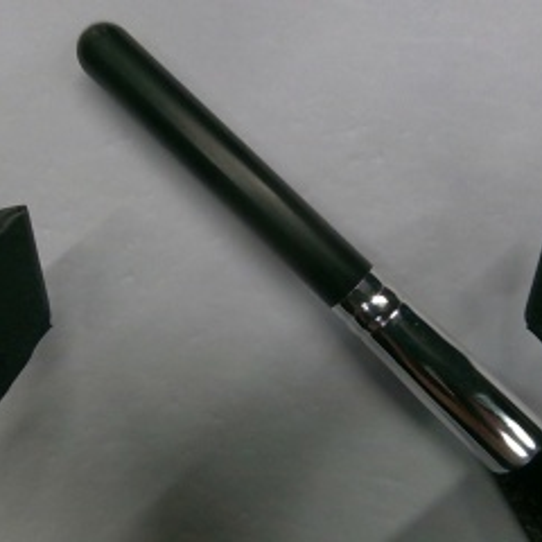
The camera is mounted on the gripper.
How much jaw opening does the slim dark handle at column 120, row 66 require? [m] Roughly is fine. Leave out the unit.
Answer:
0.01
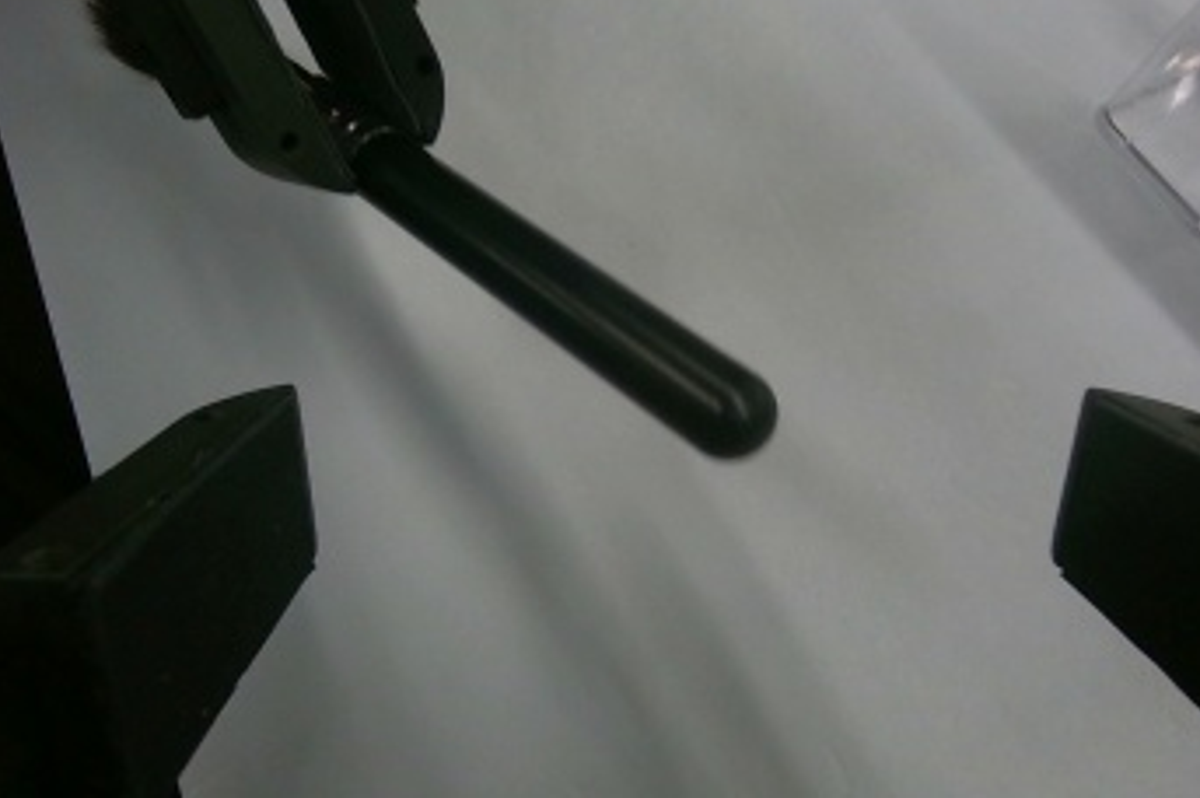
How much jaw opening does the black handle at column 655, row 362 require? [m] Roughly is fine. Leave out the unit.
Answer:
0.01
